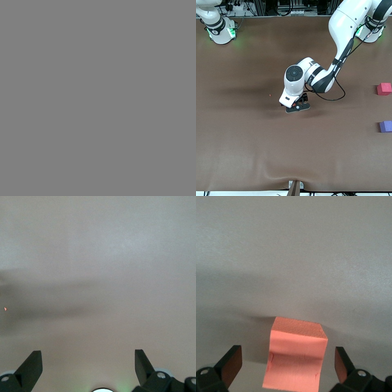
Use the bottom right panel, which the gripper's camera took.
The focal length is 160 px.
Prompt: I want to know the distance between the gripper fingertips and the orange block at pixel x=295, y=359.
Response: The orange block at pixel x=295, y=359 is 2.0 centimetres away.

